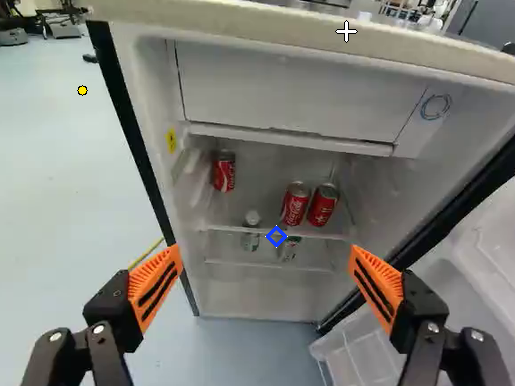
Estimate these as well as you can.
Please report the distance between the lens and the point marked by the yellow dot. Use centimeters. 200.1 centimeters
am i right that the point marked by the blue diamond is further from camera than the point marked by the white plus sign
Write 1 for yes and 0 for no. 1
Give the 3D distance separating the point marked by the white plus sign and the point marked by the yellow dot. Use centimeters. 257.6 centimeters
